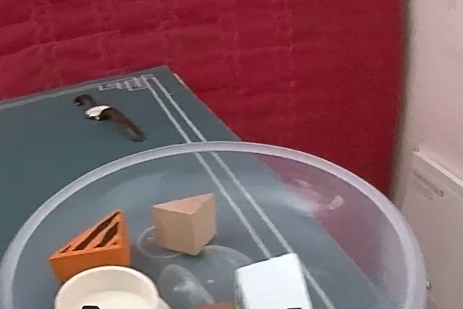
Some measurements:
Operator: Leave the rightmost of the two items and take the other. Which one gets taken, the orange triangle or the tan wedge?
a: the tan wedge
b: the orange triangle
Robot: b
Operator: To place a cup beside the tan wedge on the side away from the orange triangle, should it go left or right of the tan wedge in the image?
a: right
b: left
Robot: a
